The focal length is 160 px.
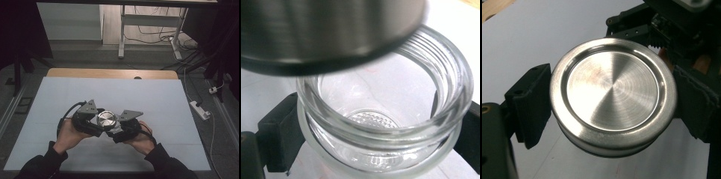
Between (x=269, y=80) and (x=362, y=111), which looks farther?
(x=269, y=80)

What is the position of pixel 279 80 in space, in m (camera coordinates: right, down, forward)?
(-0.111, -0.012, 0.221)

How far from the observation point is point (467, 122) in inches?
2.98

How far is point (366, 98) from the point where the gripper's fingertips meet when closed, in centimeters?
8.7

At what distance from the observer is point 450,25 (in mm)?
301

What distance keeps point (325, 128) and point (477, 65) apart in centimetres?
25.6

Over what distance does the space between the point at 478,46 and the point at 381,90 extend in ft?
0.619

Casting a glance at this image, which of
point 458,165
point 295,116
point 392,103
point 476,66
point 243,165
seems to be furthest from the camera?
point 476,66

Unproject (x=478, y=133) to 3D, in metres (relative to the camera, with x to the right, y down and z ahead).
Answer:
(0.051, 0.019, 0.071)

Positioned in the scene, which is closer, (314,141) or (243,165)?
(243,165)

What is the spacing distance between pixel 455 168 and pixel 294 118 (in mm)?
158

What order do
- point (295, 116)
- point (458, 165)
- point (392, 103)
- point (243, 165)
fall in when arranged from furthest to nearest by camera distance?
point (392, 103) > point (458, 165) > point (295, 116) > point (243, 165)

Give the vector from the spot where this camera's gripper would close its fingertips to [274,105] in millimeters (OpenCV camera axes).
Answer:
(-114, 13, 86)

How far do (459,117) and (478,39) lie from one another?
27.3 centimetres

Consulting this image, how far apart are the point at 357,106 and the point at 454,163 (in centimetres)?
11.4

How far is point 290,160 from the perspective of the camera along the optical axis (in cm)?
7.1

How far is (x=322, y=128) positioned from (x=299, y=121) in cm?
1.3

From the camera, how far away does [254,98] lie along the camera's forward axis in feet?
0.668

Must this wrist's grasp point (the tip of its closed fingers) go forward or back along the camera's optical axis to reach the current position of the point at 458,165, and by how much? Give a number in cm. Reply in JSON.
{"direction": "forward", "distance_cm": 4.4}

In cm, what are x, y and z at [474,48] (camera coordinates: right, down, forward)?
(18.5, -6.7, 26.3)

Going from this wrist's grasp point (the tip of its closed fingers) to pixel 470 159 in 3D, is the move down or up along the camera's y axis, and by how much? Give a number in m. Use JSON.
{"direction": "down", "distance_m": 0.027}

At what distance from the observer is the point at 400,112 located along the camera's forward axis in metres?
0.195

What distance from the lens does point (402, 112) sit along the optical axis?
0.195 m

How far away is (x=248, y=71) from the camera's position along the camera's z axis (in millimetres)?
232

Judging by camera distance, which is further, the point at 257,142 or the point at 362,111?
the point at 362,111

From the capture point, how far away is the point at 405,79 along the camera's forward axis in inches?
8.80

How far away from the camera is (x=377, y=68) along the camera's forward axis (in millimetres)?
232
